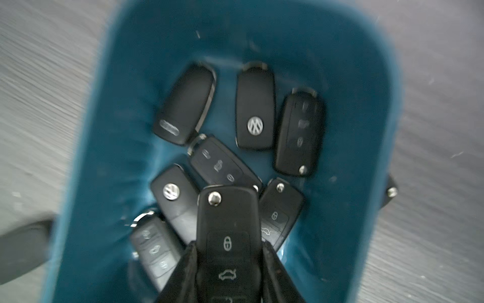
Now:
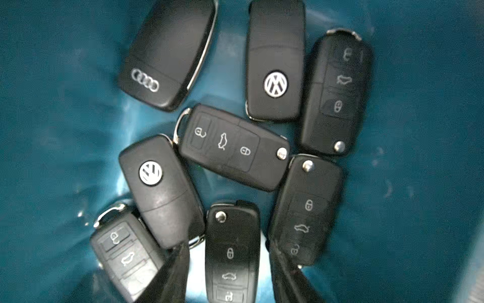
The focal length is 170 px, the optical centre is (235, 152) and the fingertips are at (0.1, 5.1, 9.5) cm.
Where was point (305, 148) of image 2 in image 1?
[278, 171]
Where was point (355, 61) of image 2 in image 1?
[310, 111]
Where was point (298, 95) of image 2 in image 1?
[271, 133]
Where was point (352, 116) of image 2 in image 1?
[311, 148]
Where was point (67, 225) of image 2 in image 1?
[113, 226]
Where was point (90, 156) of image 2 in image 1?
[130, 177]
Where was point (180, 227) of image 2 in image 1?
[191, 229]
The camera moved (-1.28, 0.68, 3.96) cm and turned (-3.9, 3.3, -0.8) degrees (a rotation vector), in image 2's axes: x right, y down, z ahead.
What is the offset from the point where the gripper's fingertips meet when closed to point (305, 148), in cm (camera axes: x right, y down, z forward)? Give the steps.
Same point in image 1: (278, 171)
Lens distortion: small
With the camera's turn undone = (278, 171) rotated by (3.9, -3.3, 0.8) degrees = (267, 160)
Shift in x = 267 - 305 = -38 px
Pixels from centre = 267 - 235 = 32 px
Depth = (focal length * move right - pixels from centre * move ahead) / shift = (170 * (-1.28) - 32 * 3.96) / (-38) = (-217.6 - 126.72) / (-38) = -344.32 / (-38) = 9.1 cm
Right of the camera = (x - centre x) * depth / focal length = (305 - 235) * 9.1 / 170 = 3.7 cm
Down from the camera = (y - centre y) * depth / focal length = (148 - 152) * 9.1 / 170 = -0.2 cm
Offset = (right, down, depth) - fingertips = (3.7, -0.2, 9.1) - (0.1, 5.1, 9.5) = (3.6, -5.3, -0.4) cm
Would the fingertips close on that exact spot? no
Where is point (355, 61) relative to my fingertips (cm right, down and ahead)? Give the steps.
Same point in image 1: (310, 111)
Lens distortion: small
With the camera's turn undone = (310, 111) rotated by (3.9, -3.3, 0.8) degrees = (300, 101)
Shift in x = 300 - 355 = -55 px
Pixels from centre = 300 - 235 = 65 px
Depth = (focal length * move right - pixels from centre * move ahead) / shift = (170 * (-1.28) - 65 * 3.96) / (-55) = (-217.6 - 257.4) / (-55) = -475 / (-55) = 8.6 cm
Right of the camera: about 6.1 cm
Down from the camera: about -4.3 cm
Offset = (right, down, depth) - fingertips = (6.1, -4.3, 8.6) - (0.1, 5.1, 9.5) = (6.0, -9.4, -0.9) cm
Would the fingertips close on that exact spot? no
